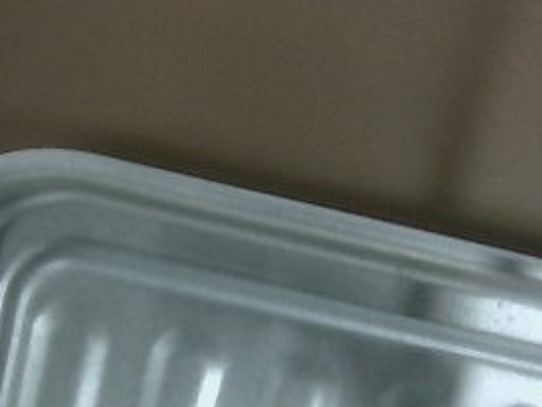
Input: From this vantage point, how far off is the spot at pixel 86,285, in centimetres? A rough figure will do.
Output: 16
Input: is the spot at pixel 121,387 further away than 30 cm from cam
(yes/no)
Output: No
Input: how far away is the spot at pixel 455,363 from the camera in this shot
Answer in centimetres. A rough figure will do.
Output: 16
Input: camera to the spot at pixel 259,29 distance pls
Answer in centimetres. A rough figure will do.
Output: 15
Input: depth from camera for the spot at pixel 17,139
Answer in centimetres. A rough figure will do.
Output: 15
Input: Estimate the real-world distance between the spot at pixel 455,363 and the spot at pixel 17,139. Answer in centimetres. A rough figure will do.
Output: 8
